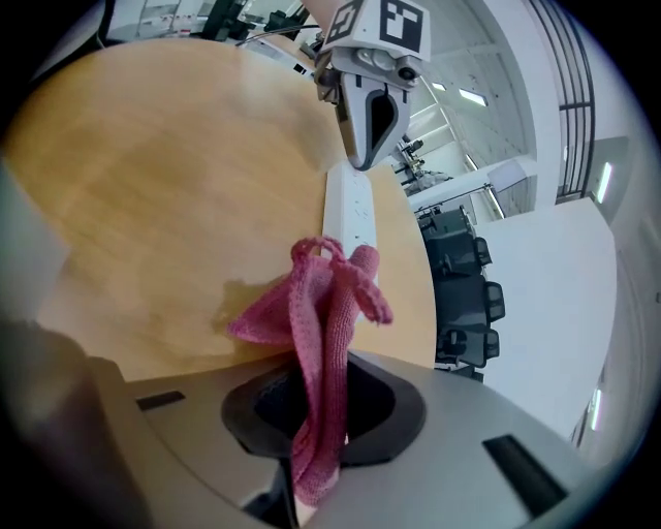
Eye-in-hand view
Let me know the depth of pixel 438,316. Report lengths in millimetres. 1139 mm
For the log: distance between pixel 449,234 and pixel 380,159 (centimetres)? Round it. 195 cm
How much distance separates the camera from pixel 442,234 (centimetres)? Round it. 156 cm
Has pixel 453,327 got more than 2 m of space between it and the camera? no
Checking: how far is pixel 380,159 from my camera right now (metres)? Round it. 0.15 m
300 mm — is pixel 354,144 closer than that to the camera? yes
